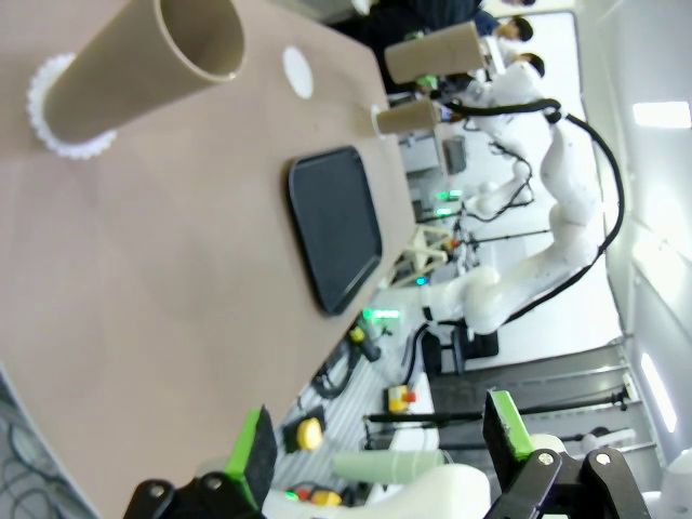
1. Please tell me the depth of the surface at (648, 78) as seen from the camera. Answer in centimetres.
Around 247.9 centimetres.
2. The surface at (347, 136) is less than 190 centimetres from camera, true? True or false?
True.
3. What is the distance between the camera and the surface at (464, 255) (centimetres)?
Around 277.2 centimetres.
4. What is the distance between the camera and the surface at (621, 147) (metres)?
Around 3.431 metres.
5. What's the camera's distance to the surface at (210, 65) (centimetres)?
Around 24.2 centimetres.
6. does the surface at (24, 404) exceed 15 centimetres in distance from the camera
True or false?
True.
